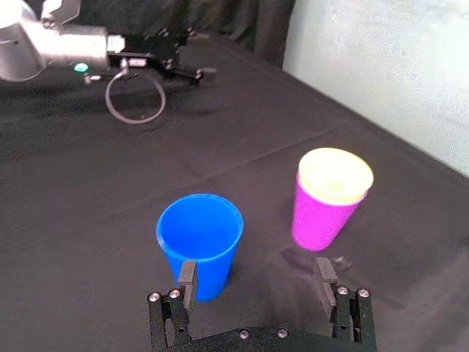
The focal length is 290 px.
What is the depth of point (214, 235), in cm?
26.9
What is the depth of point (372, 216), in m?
0.349
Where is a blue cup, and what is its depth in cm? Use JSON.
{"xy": [199, 229], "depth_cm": 26.5}
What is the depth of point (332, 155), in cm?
27.7
